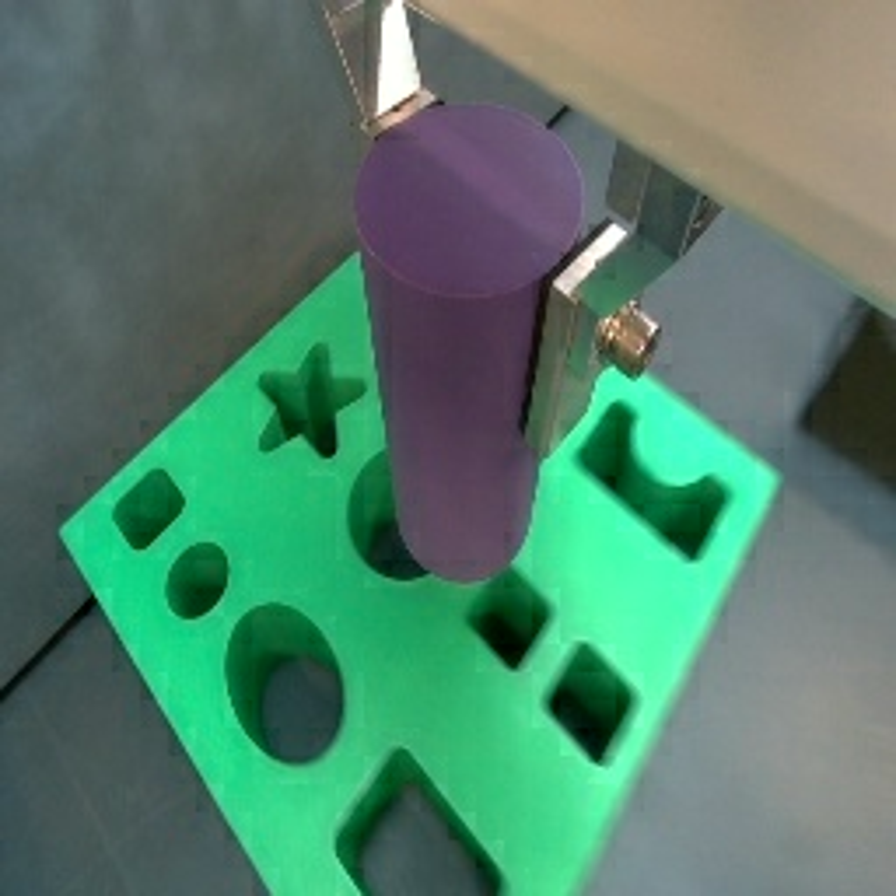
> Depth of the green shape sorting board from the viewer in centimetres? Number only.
23.8
